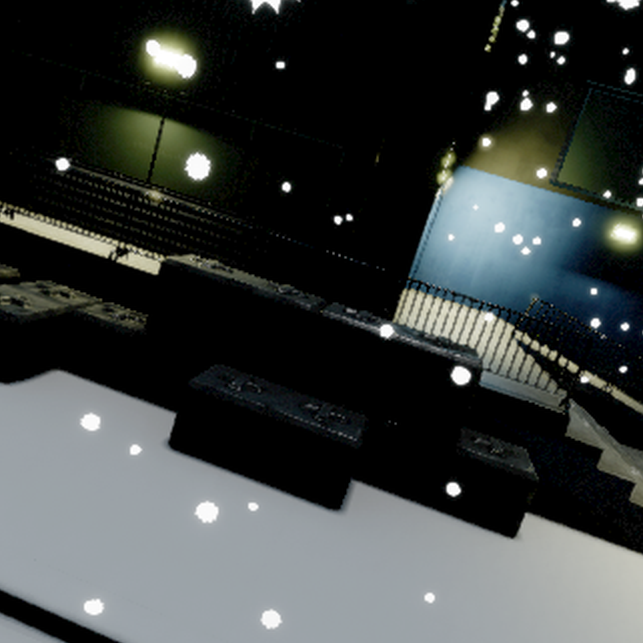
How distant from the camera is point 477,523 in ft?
24.3

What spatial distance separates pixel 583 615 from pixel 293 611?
123 inches

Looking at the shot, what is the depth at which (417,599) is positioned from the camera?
5.53 m

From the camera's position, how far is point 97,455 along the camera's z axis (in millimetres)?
6201

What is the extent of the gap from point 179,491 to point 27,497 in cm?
139

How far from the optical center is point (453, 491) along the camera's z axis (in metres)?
6.53

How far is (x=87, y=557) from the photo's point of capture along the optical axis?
465 cm

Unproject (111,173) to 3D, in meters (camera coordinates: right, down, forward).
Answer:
(-3.49, -2.42, 10.54)

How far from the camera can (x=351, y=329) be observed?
737 cm

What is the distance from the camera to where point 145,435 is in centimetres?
699

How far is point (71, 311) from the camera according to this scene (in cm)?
804

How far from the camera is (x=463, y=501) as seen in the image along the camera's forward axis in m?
7.41

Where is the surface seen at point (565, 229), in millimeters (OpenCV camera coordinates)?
(6392, -2373, 17250)

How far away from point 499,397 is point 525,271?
10159 mm

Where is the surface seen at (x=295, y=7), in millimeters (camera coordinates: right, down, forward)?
(-404, -4626, 9646)
